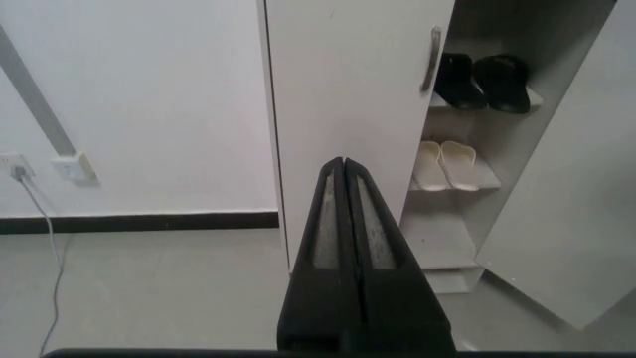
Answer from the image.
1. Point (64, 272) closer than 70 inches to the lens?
Yes.
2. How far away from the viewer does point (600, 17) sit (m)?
It's about 0.435 metres away.
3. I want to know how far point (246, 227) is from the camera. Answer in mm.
That's 972 millimetres.
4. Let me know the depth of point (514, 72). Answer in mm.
I'd estimate 602 millimetres.
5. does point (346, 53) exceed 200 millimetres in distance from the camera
Yes.
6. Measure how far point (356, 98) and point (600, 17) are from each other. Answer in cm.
Approximately 34.3 centimetres.
